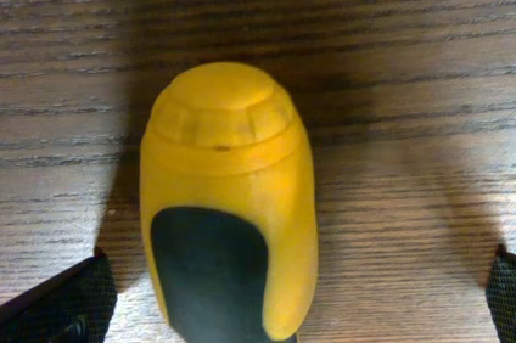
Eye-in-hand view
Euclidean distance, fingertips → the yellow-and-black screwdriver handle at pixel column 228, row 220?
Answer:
4.8 cm
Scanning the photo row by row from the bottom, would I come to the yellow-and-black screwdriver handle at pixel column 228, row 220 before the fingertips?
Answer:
no
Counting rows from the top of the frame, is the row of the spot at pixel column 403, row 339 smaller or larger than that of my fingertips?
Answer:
larger
